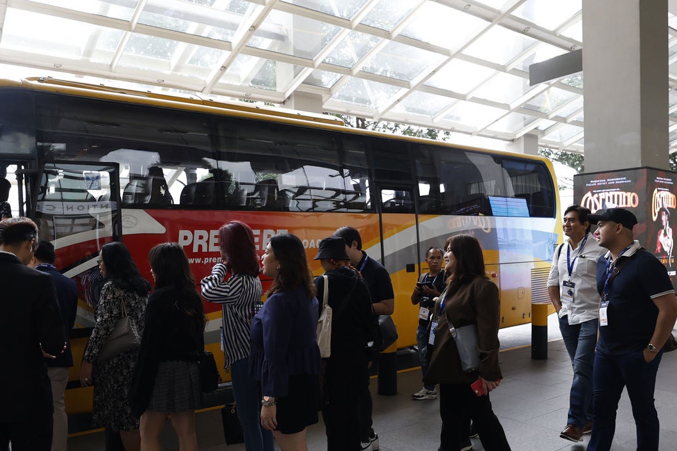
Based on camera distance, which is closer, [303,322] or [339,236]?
[303,322]

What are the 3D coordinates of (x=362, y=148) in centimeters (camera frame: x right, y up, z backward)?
(28, 96, -754)

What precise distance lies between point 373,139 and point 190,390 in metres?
4.84

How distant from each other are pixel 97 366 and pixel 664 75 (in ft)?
28.9

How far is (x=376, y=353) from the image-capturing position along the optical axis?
4270 millimetres

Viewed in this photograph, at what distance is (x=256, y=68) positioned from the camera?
47.5 ft

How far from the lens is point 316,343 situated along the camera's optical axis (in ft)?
10.9

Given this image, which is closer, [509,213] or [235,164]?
[235,164]

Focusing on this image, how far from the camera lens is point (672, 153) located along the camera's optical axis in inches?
1376

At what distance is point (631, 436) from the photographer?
5.16 meters

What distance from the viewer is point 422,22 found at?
14669mm

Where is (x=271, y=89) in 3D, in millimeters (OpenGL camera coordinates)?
(-1792, 3475, -15252)

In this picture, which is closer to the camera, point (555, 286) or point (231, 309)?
point (231, 309)

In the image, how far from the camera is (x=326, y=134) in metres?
7.19

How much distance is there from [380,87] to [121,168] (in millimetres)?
11902

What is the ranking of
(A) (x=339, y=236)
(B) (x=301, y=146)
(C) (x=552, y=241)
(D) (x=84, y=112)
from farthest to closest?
(C) (x=552, y=241), (B) (x=301, y=146), (D) (x=84, y=112), (A) (x=339, y=236)

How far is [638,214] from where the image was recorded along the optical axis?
8.38m

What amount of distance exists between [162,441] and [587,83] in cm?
788

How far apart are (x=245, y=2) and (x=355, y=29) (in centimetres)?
272

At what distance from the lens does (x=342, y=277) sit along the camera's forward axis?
403cm

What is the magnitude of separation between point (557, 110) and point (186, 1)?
45.2 ft

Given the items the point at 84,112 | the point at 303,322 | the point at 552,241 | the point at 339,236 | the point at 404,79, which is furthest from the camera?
the point at 404,79

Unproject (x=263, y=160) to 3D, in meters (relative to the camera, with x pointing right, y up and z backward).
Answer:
(-0.86, 0.72, -6.53)
